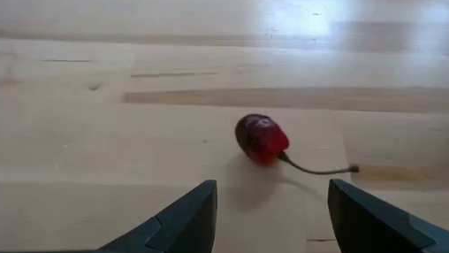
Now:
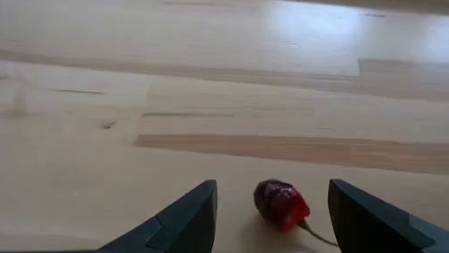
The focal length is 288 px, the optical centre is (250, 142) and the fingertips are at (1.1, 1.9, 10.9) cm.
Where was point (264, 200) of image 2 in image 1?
[244, 131]
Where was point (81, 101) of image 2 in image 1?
[69, 68]
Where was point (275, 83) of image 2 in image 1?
[256, 45]
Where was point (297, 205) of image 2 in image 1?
[275, 136]
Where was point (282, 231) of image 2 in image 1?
[263, 165]
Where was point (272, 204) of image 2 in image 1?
[252, 134]
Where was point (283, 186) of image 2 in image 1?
[261, 118]
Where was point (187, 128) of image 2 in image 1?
[172, 86]
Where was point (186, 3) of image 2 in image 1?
out of view
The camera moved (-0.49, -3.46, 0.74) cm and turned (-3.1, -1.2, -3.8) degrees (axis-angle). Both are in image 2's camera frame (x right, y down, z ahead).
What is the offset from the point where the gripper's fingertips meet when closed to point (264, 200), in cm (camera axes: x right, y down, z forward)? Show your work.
In image 1: (244, 131)
Lens distortion: small
With the camera's turn undone = (244, 131) rotated by (3.1, 1.2, 3.8) degrees = (251, 115)
Disparity in y = 115 - 200 = -85 px
Pixels from centre = 115 - 142 = -27 px
Depth = (focal length · move down - pixels from centre · move ahead) / disparity = (288 · (-3.46) - (-27) · 0.74) / (-85) = (-996.48 - (-19.98)) / (-85) = -976.5 / (-85) = 11.5 cm
Right of the camera = (x - centre x) · depth / focal length = (264 - 250) · 11.5 / 288 = 0.6 cm
Down from the camera = (y - centre y) · depth / focal length = (200 - 142) · 11.5 / 288 = 2.3 cm
From the fingertips = (right, down, depth) - fingertips = (0.6, 2.3, 11.5) - (1.1, 1.9, 10.9) = (-0.5, 0.4, 0.6) cm
If I closed now, would that point be between the fingertips? yes
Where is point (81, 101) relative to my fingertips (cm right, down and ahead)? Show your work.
In image 1: (69, 68)
Lens distortion: small
With the camera's turn undone = (69, 68) rotated by (3.1, 1.2, 3.8) degrees = (80, 40)
Disparity in y = 40 - 101 = -61 px
Pixels from centre = 40 - 142 = -102 px
Depth = (focal length · move down - pixels from centre · move ahead) / disparity = (288 · (-3.46) - (-102) · 0.74) / (-61) = (-996.48 - (-75.48)) / (-61) = -921 / (-61) = 15.1 cm
Right of the camera = (x - centre x) · depth / focal length = (81 - 250) · 15.1 / 288 = -8.9 cm
Down from the camera = (y - centre y) · depth / focal length = (101 - 142) · 15.1 / 288 = -2.1 cm
From the fingertips = (right, down, depth) - fingertips = (-8.9, -2.1, 15.1) - (1.1, 1.9, 10.9) = (-10.0, -4.0, 4.2) cm
If I closed now, would that point be between the fingertips? no
